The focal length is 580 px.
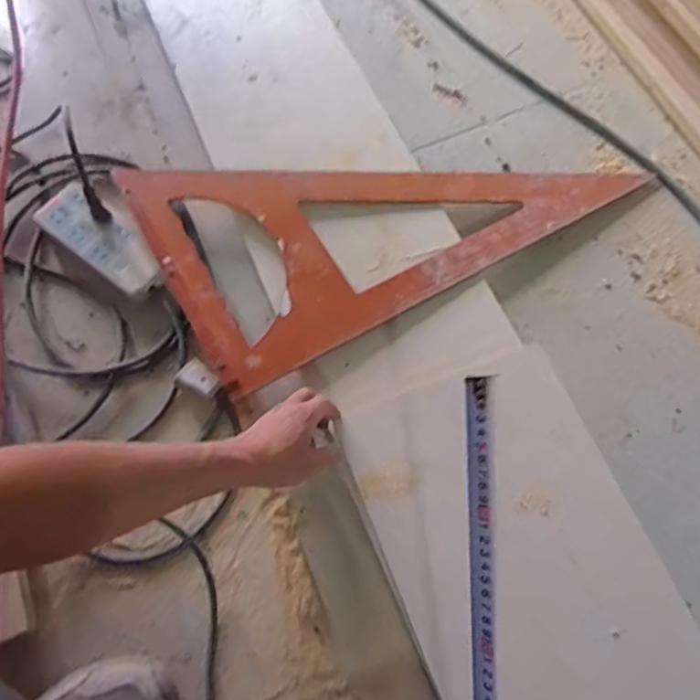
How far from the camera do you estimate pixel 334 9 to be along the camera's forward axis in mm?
921

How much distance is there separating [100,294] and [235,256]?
0.174 metres

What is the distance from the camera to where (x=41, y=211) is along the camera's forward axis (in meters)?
0.752

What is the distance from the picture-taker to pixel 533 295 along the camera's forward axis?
0.723m

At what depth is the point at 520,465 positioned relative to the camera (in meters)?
0.609

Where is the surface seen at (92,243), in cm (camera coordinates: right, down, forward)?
(-32.3, -13.4, 73.1)

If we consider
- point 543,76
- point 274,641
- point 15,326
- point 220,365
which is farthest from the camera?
point 543,76

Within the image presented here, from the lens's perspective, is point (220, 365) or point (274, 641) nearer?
point (274, 641)

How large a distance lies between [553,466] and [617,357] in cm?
18.3

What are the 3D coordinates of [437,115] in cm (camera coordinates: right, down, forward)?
(12.5, -33.6, 83.4)

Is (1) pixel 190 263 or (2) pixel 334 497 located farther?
(1) pixel 190 263

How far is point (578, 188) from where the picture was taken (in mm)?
771

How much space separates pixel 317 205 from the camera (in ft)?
2.477

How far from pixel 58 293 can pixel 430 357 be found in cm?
47.6

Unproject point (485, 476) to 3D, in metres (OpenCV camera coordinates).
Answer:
(0.101, 0.094, 0.432)

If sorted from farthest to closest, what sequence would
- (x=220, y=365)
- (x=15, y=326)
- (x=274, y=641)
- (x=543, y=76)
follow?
(x=543, y=76), (x=15, y=326), (x=220, y=365), (x=274, y=641)

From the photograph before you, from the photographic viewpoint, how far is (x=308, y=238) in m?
0.727

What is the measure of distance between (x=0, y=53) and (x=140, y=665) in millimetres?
917

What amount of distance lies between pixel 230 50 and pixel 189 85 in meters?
0.082

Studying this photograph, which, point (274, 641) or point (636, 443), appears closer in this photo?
point (274, 641)

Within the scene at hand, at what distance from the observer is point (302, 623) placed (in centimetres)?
58.8

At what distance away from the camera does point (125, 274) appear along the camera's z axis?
0.718 metres
